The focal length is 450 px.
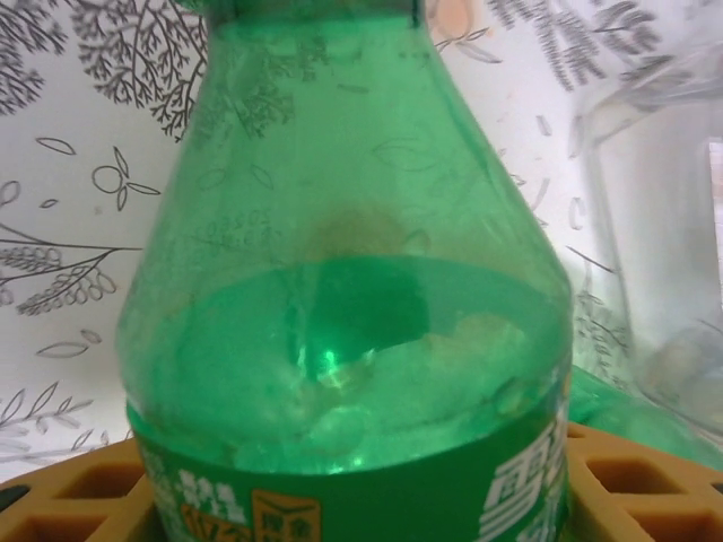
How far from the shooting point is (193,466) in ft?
0.169

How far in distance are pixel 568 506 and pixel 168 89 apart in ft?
0.348

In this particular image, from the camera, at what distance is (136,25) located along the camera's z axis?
90 millimetres

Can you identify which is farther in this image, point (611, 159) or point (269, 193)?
point (611, 159)

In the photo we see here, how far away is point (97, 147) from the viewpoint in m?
0.092

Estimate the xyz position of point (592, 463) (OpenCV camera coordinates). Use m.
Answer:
(0.037, 0.030, 0.070)

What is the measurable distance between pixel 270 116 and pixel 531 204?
0.085 metres

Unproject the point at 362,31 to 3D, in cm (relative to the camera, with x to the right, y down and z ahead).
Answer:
(0.1, -5.5, 10.1)

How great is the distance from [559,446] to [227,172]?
83mm

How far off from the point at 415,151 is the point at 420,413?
73mm

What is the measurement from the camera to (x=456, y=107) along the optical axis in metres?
0.120

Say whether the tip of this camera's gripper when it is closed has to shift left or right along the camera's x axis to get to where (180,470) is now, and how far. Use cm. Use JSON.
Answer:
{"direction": "left", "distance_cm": 2.3}

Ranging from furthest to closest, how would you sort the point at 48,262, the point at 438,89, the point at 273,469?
the point at 438,89, the point at 48,262, the point at 273,469

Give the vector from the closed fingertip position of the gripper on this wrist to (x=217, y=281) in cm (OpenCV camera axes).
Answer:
(-3.2, -3.3, 0.1)

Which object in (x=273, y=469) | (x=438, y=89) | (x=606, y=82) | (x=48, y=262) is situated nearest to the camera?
(x=273, y=469)

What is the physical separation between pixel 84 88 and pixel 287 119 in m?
0.041

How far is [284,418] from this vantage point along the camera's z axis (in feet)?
0.169

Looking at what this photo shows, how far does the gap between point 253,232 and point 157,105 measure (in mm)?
34

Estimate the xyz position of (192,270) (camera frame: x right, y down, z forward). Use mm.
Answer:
(-36, 0, 97)

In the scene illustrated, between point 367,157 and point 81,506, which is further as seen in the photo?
point 367,157

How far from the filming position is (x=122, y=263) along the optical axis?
99 mm

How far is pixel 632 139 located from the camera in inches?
5.36

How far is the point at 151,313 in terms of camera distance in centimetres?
9.9

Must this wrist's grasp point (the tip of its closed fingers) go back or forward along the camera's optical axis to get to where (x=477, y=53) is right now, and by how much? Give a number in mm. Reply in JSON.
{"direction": "forward", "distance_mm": 26}

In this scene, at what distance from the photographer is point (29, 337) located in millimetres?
96

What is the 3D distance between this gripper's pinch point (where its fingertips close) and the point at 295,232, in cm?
4.6

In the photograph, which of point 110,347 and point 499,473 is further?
point 110,347
